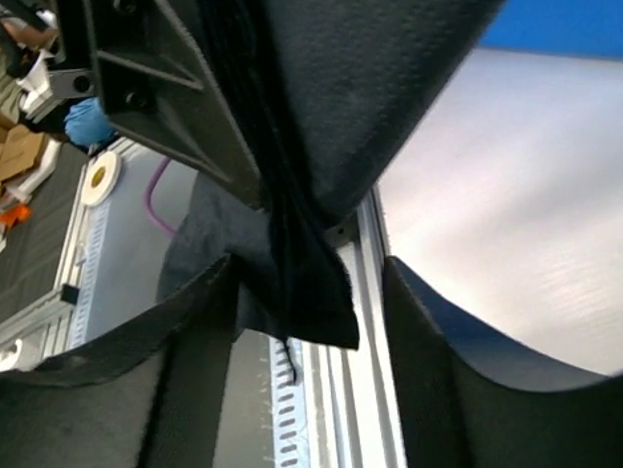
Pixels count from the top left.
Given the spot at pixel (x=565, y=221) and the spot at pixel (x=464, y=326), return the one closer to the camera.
spot at pixel (x=464, y=326)
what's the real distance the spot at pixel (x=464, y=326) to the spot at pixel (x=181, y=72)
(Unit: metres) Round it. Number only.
0.10
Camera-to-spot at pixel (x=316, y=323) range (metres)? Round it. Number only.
0.14
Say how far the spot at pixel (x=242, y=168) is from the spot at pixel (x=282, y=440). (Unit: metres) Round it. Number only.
0.39
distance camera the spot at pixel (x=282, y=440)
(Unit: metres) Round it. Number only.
0.46
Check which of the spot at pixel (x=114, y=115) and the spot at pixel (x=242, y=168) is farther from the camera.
spot at pixel (x=114, y=115)
